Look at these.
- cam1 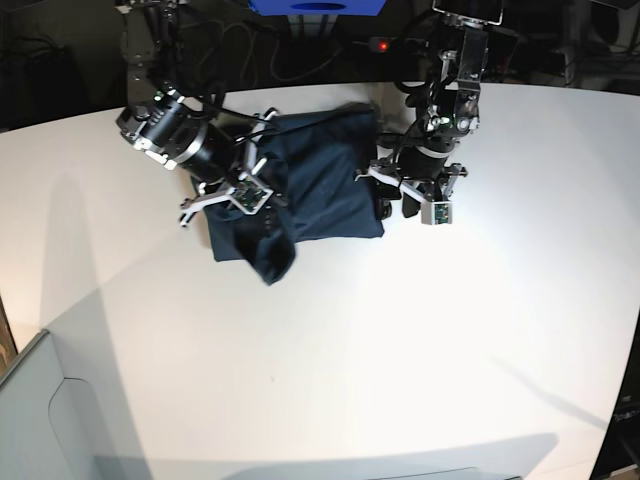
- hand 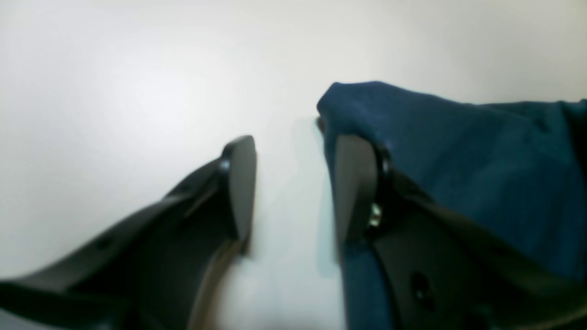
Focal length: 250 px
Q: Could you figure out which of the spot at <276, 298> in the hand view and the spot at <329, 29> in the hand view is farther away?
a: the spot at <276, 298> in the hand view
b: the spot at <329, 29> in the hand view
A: b
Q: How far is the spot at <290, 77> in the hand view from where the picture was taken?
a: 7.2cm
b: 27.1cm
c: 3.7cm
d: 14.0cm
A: d
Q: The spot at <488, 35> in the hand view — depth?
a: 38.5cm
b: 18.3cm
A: b
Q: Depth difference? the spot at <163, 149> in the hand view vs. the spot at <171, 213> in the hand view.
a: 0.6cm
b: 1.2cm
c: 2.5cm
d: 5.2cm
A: d
